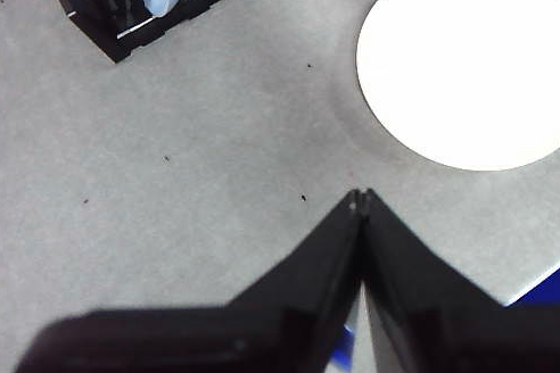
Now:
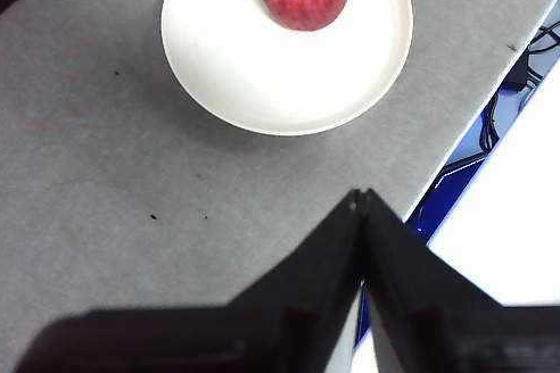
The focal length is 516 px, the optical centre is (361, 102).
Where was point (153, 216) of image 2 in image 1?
[303, 197]
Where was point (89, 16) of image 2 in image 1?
[301, 12]
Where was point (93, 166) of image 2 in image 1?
[268, 138]
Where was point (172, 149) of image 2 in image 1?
[335, 144]
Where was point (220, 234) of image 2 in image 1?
hidden
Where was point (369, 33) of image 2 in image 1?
[545, 93]
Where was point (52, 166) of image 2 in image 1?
[236, 127]
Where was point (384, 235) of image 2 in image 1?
on the gripper
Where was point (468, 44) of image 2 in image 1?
out of view
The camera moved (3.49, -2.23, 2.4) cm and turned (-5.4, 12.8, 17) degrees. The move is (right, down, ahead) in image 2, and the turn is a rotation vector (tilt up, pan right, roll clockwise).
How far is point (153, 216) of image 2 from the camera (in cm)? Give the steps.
Same point in image 1: (303, 197)
Lens distortion: small
Without the rotation = (303, 197) rotated by (5.4, -12.8, -17) degrees = (209, 182)
Parallax in x = 209 - 153 = 56 px
Pixels from centre = 209 - 361 = -152 px
Depth = (focal length * move right - pixels from centre * move ahead) / parallax = (516 * 3.49 - (-152) * 2.4) / 56 = (1800.84 - (-364.8)) / 56 = 2165.64 / 56 = 38.7 cm
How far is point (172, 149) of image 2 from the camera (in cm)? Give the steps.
Same point in image 1: (335, 144)
Lens distortion: small
Without the rotation = (335, 144) rotated by (5.4, -12.8, -17) degrees = (225, 120)
Parallax in x = 225 - 172 = 53 px
Pixels from centre = 225 - 361 = -136 px
Depth = (focal length * move right - pixels from centre * move ahead) / parallax = (516 * 3.49 - (-136) * 2.4) / 53 = (1800.84 - (-326.4)) / 53 = 2127.24 / 53 = 40.1 cm
